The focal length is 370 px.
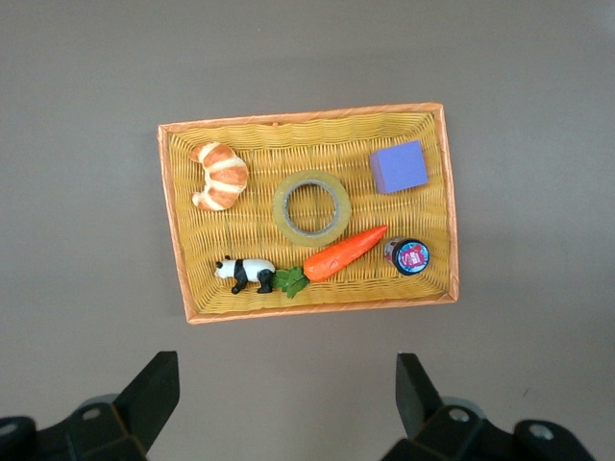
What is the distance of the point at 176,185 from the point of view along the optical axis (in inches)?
20.78

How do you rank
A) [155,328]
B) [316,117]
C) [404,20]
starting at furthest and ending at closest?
1. [155,328]
2. [404,20]
3. [316,117]

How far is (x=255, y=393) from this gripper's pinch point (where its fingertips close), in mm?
492

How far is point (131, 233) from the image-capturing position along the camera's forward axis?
1.900 ft

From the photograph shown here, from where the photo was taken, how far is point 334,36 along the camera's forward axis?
553 mm

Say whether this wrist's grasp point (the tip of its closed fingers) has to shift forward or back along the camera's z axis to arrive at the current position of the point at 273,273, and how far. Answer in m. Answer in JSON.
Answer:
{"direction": "forward", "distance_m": 0.395}

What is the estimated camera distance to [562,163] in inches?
22.65

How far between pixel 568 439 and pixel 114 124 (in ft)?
2.07

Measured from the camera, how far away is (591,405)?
615mm

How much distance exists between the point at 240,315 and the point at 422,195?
32.0 centimetres

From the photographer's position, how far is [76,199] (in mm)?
573

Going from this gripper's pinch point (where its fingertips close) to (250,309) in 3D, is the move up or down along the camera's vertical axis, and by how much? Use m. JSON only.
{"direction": "down", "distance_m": 0.047}

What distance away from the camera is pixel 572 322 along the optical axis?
1.971 ft

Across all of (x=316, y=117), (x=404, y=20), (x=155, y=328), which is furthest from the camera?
(x=155, y=328)

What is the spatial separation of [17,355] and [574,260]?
2.976ft

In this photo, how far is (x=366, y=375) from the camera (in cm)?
60.6

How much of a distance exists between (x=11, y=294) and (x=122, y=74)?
0.39m

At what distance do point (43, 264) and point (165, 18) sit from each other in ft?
1.39

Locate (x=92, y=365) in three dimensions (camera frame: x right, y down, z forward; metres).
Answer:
(-0.353, 0.212, 0.599)

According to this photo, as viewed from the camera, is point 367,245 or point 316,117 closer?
point 316,117

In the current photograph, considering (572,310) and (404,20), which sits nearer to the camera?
(404,20)

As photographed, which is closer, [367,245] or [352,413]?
[367,245]

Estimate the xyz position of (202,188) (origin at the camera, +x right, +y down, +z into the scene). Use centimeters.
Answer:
(-16.5, -7.0, 56.9)

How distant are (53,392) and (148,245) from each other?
293 mm

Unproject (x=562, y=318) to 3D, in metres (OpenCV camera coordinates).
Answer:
(0.410, 0.136, 0.600)

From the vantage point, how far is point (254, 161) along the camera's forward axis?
57.0 cm

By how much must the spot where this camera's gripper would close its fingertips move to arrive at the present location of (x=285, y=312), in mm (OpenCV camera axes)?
(-25, 49, 367)
